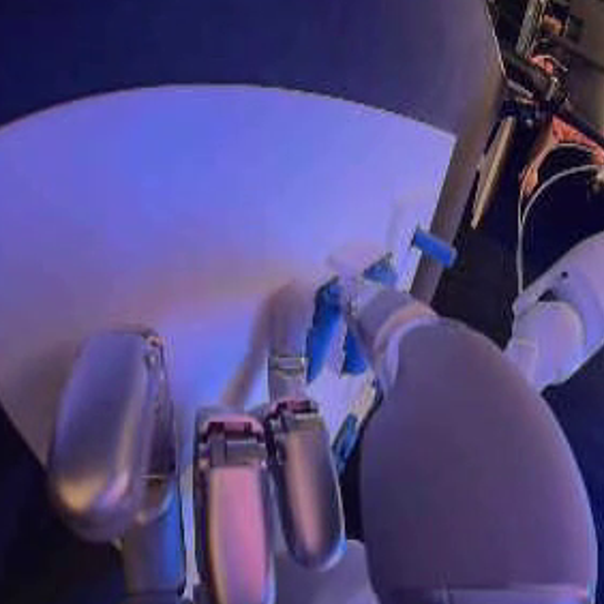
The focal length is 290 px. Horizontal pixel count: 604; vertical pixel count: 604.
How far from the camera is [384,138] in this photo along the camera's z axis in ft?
0.510

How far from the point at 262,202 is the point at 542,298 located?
386 mm

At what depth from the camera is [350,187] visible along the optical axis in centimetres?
14.5

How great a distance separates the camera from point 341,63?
106mm

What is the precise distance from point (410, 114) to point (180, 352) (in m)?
0.175

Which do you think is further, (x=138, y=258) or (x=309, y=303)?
(x=309, y=303)

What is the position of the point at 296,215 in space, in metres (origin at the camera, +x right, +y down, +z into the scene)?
(-0.002, -0.029, 0.120)

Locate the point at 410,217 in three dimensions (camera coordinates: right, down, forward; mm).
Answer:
(92, -62, 241)

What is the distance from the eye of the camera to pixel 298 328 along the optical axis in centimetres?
15.2

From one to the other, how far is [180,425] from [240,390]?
0.033 metres

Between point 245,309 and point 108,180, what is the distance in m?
0.065

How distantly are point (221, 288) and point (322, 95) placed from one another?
0.070 m

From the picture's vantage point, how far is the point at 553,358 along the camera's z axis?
0.253 m

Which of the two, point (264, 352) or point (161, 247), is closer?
point (161, 247)

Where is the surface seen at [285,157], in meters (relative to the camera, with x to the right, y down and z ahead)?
(-0.006, -0.043, 0.104)

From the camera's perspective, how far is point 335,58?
102 mm

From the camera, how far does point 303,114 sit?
10.2 centimetres

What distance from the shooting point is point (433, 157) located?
0.240 m

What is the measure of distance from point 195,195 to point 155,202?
0.042ft

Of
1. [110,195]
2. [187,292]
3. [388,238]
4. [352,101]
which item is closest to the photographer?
[110,195]

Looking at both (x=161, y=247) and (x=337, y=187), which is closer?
(x=161, y=247)

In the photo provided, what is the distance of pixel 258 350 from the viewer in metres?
0.129

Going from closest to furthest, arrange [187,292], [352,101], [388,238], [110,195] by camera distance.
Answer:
[110,195], [187,292], [352,101], [388,238]
